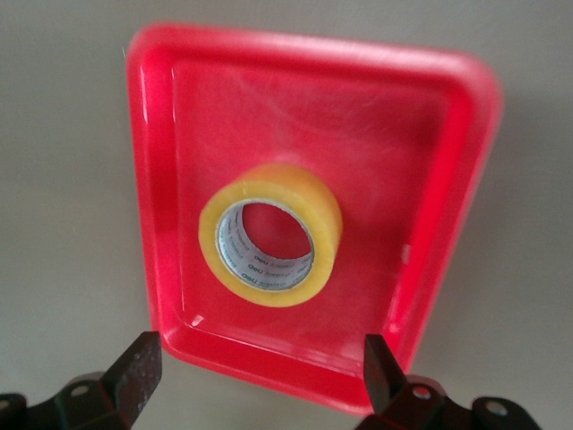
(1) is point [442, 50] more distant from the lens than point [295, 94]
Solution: no
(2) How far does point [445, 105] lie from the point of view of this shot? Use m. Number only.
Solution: 0.241
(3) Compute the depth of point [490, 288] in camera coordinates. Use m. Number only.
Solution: 0.290
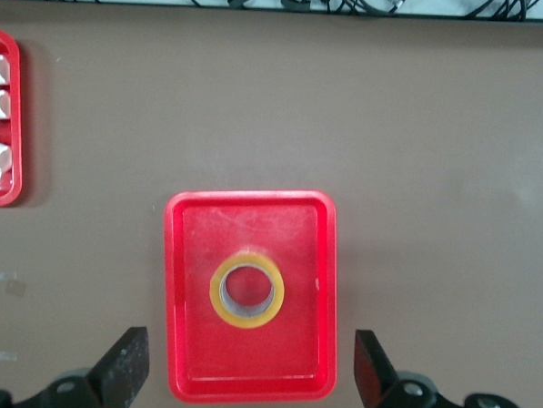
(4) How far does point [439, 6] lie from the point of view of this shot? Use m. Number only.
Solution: 0.576
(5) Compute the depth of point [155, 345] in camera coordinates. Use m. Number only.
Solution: 0.578
